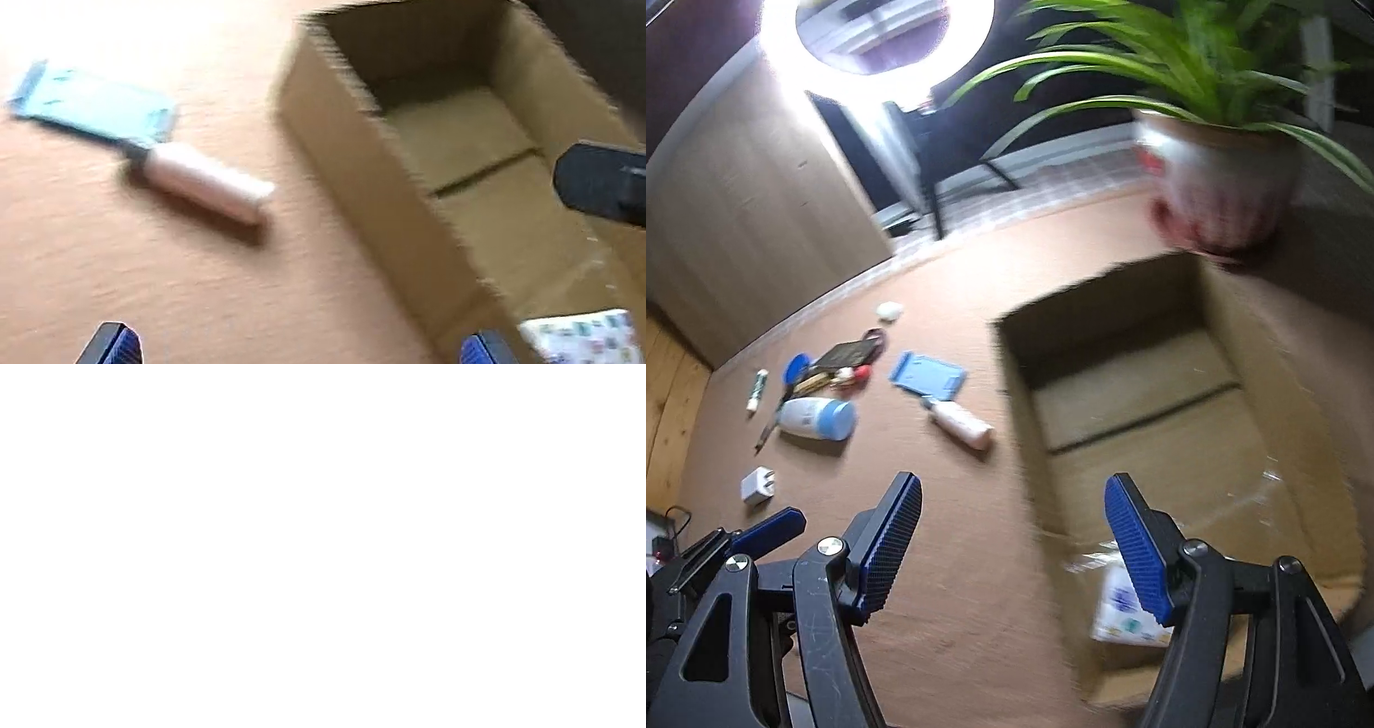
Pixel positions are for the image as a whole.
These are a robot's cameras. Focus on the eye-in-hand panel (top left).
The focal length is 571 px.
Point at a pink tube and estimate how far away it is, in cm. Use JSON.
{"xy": [206, 184], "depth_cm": 25.0}
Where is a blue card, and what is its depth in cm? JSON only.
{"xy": [95, 106], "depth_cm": 26.8}
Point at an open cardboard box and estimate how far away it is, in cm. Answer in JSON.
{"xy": [364, 143], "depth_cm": 24.6}
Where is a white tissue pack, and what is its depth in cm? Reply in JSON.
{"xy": [590, 356], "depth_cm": 23.4}
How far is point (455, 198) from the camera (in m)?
0.307
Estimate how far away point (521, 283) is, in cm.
28.9
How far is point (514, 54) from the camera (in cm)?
35.1
